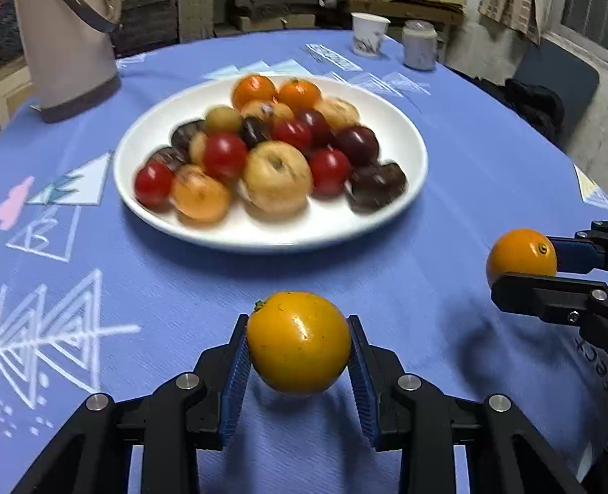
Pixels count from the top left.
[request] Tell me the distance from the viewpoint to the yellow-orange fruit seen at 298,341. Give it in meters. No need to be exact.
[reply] 0.09 meters.
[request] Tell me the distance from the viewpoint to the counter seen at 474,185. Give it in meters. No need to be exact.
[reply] 0.26 meters.
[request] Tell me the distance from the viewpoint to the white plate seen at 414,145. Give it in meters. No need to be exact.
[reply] 0.24 meters.
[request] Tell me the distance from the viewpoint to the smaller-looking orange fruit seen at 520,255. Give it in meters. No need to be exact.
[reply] 0.11 meters.
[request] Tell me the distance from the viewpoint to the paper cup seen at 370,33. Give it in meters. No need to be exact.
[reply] 0.47 meters.
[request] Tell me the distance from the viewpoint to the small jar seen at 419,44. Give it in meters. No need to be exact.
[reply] 0.44 meters.
